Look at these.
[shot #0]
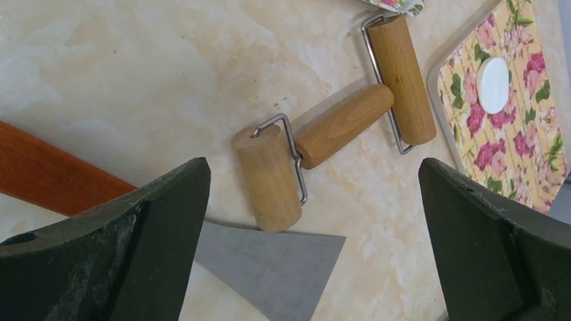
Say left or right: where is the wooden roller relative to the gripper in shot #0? right
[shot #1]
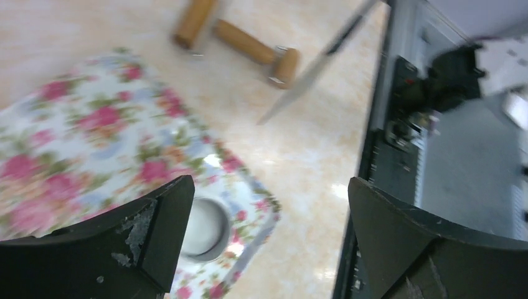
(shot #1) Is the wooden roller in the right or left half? left
